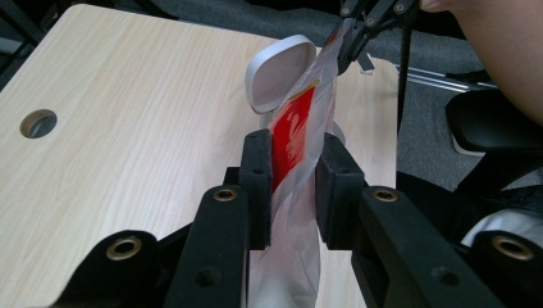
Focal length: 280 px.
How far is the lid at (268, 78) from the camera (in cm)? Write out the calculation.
Actual span ≈ 7.5 cm
Opposite edges: (250, 103), (301, 36)
Span in the image = sqrt((301 - 250)^2 + (103 - 36)^2) = 84 px
Distance from the camera = focal length * actual span / span in the image = 280 * 7.5 / 84 = 25.0 cm
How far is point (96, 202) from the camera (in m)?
0.353
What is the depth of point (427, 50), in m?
1.311
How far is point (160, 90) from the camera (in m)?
0.430
